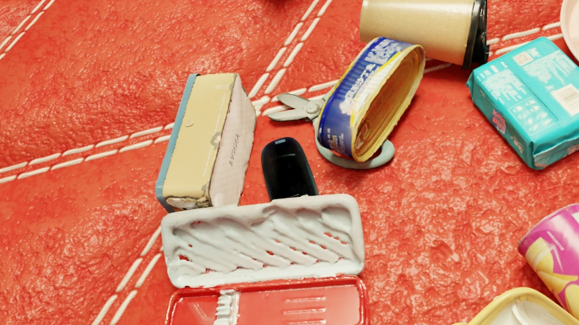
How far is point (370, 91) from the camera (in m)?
0.62
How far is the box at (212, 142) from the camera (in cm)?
67.3
